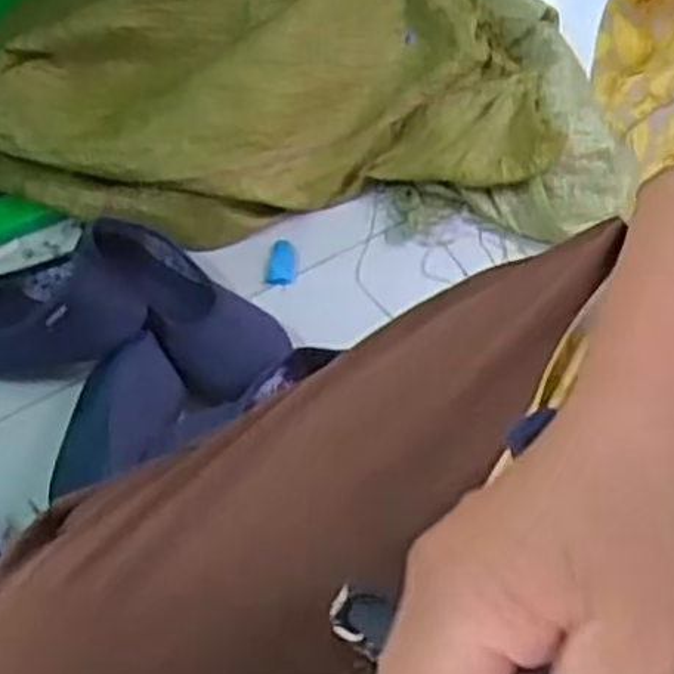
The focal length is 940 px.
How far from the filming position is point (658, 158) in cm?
27.9

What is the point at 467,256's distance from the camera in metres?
0.981

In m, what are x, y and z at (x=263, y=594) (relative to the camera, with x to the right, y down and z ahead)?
(-0.025, 0.091, 0.337)

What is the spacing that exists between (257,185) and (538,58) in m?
0.378

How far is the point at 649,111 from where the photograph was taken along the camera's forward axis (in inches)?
11.46

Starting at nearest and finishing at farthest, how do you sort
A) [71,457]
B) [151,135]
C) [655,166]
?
[655,166] → [71,457] → [151,135]

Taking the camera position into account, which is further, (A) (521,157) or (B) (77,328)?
(A) (521,157)

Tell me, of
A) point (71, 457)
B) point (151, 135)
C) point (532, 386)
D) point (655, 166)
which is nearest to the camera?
point (655, 166)

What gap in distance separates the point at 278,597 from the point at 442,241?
2.274 feet

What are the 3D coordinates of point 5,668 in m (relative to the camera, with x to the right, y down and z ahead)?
(-0.116, 0.117, 0.342)

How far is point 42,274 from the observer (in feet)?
3.024

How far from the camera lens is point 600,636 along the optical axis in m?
0.205

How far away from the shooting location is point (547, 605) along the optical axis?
20.7 centimetres

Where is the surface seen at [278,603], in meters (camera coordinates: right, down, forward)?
(-0.020, 0.094, 0.337)

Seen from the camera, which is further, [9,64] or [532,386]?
[9,64]

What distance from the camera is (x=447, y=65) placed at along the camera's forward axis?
1010mm

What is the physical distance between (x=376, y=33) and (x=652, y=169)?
2.606 ft

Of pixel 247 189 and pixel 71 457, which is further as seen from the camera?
pixel 247 189

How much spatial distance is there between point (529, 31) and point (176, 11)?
0.395 m

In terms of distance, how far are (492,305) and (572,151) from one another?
2.090 ft

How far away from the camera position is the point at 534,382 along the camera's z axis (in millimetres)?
347

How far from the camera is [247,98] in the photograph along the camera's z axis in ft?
3.108

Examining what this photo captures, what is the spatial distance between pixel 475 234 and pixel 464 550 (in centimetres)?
79.3
